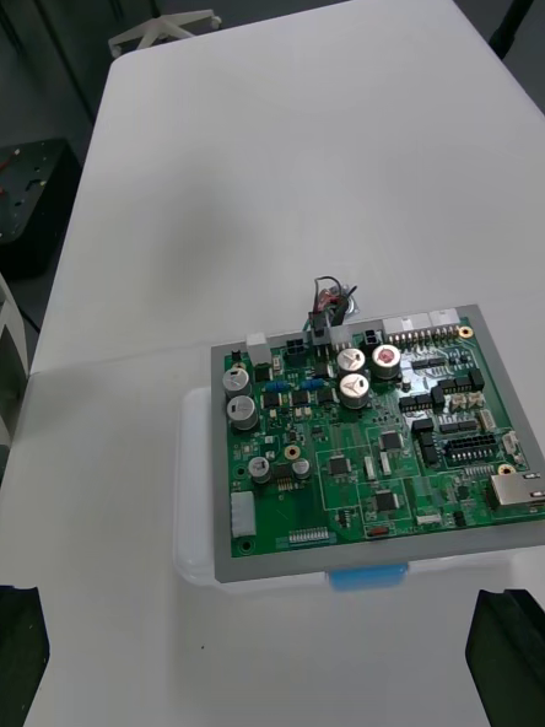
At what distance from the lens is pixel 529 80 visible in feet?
6.838

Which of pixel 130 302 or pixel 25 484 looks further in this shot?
pixel 130 302

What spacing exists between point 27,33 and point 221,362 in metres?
4.232

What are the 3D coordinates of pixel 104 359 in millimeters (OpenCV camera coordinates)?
(-193, -5, 553)

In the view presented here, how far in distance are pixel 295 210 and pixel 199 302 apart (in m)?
0.193

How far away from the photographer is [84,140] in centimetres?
237.3

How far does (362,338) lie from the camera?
1.099ft

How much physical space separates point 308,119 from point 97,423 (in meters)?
0.593

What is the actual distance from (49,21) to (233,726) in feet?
8.505

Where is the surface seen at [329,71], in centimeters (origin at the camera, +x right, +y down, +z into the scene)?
(10.3, -52.7, 87.3)

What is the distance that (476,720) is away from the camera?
0.321 m

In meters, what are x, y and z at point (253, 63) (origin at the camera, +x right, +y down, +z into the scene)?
(-0.037, -0.588, 0.943)

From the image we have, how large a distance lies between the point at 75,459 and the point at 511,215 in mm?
569

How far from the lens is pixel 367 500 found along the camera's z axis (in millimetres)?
275

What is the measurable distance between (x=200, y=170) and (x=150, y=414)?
437 millimetres

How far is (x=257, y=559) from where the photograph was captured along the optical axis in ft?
0.873

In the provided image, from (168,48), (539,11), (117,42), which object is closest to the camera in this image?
(168,48)

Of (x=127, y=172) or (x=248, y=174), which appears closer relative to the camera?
(x=248, y=174)

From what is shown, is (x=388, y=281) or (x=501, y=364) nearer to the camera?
(x=501, y=364)

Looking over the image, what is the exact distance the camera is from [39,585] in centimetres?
40.8

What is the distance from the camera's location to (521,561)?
0.370 m

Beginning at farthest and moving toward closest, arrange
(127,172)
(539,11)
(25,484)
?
1. (539,11)
2. (127,172)
3. (25,484)

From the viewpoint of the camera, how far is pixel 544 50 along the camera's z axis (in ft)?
7.226
